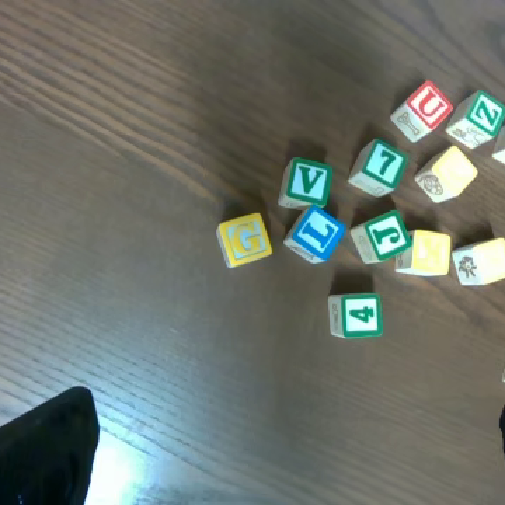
[request] Would a gripper entering from the left border of the photo reach the block at (448, 174) sooner than one entering from the right border?
[reply] no
[request] If the yellow cube at (422, 260) were slid straight toward the blue-lettered cube at (313, 239), would it move left or right across the image?
[reply] left
[request] If you average the pixel positions of the blue-lettered cube at (313, 239) and the yellow cube at (422, 260), is the result to the left or right of the blue-lettered cube at (313, 239)?
[reply] right
[request] If the wrist turned the camera toward the block at (448, 174), would it be turning right or left?
[reply] right
[request] With y growing downward, would a filter keeping objects whose y is greater than the y of the yellow cube at (422, 260) keep the block at (448, 174)?
[reply] no
